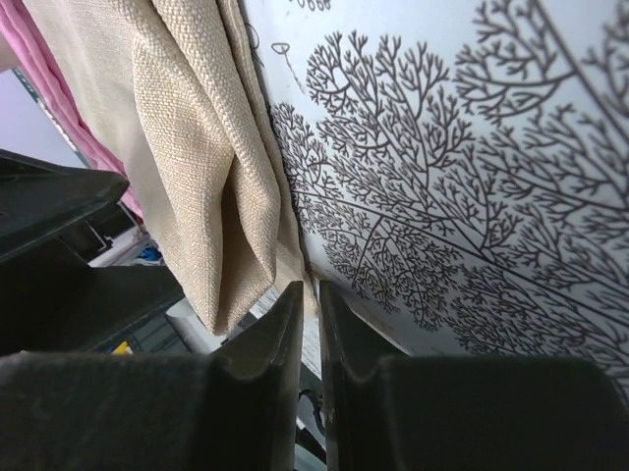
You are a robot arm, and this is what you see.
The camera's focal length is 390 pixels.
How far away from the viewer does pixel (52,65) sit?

The range from the camera to pixel (52,65) is 0.297m.

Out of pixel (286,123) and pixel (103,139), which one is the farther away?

For pixel (286,123) versus pixel (103,139), the deeper object is pixel (103,139).

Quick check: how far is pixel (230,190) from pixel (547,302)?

Between pixel (230,190) and pixel (547,302), the distance is 0.093m.

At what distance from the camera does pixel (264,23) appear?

Seen from the camera, pixel (264,23) lies at a depth of 0.081m.

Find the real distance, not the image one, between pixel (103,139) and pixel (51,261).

The 3D distance between pixel (103,139) and pixel (51,261) comes to 0.119m.

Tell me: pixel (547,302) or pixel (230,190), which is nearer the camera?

Depth-wise, of pixel (547,302) and pixel (230,190), the nearer is pixel (547,302).

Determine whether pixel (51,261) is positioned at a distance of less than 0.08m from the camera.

nope

